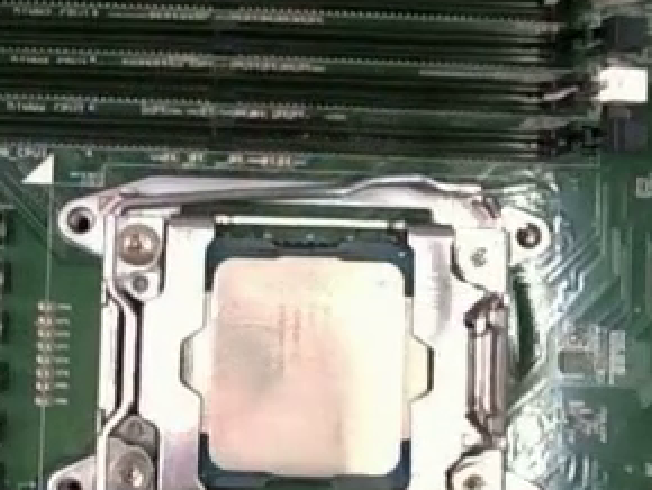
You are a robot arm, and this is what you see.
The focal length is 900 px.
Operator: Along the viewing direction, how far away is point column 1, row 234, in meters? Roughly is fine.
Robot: 0.18 meters.
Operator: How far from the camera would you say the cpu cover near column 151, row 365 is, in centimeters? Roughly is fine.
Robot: 18 centimeters.
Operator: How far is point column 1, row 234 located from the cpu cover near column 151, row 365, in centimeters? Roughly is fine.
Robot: 4 centimeters.
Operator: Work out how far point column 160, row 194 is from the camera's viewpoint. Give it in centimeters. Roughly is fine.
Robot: 18 centimeters.
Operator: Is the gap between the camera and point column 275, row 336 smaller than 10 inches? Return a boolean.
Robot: True
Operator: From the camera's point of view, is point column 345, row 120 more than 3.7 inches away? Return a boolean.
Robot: True
